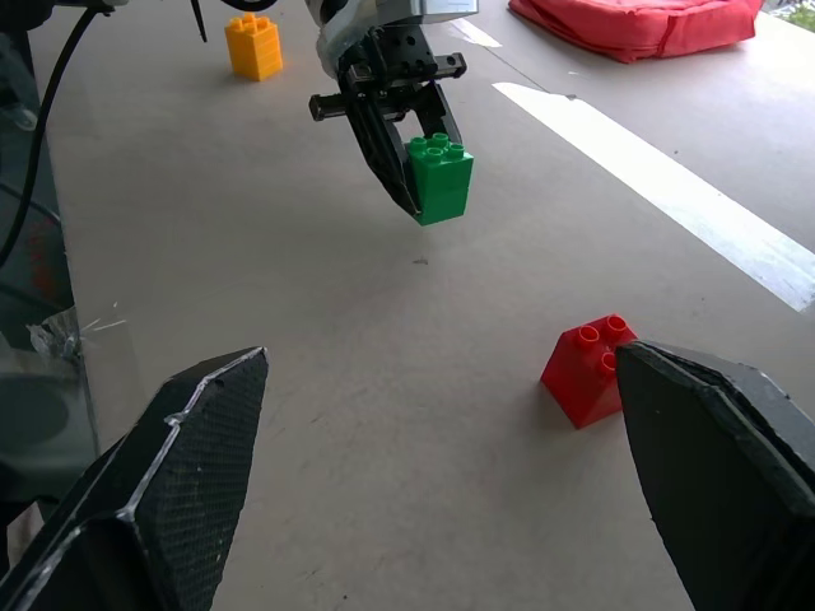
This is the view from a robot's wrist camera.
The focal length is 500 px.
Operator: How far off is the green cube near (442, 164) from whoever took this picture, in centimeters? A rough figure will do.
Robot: The camera sees the green cube near (442, 164) at a depth of 26 cm.
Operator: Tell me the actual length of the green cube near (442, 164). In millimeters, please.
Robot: In the real world, the longest dimension of the green cube near (442, 164) is about 47 mm.
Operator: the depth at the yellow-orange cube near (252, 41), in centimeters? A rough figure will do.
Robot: The yellow-orange cube near (252, 41) has a depth from the camera of 40 cm.
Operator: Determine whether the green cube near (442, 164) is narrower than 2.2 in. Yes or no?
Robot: yes
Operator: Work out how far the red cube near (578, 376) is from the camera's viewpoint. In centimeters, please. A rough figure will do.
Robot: Relative to the camera, the red cube near (578, 376) sits at a depth of 21 cm.
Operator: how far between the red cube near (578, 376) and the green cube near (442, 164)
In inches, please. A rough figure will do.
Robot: From the red cube near (578, 376) to the green cube near (442, 164) it is 5 in.
